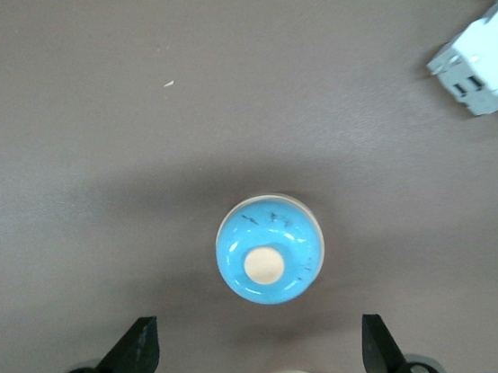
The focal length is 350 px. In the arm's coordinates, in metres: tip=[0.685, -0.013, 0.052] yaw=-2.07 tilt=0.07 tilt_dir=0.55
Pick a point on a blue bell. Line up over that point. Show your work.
Blue bell: at (269, 260)
Going straight down, the gripper lands at: (264, 303)
Error right in the image ~ 0.003 m
Error up in the image ~ 0.026 m
Image right, in the arm's axes = (cos(yaw), sin(yaw)) = (cos(-2.07), sin(-2.07)) = (-0.479, -0.878)
Image up, in the arm's axes = (-sin(yaw), cos(yaw)) = (0.878, -0.479)
Move = error right * image right + error up * image up = 0.003 * (-0.479, -0.878) + 0.026 * (0.878, -0.479) = (0.021, -0.015) m
Target = tip + move = (0.685, -0.013) + (0.021, -0.015) = (0.706, -0.028) m
Distance to move = sqrt(0.021**2 + (-0.015)**2) = 0.026 m
Already lined up (within 0.02 m)? 0.026 >= 0.02, so no
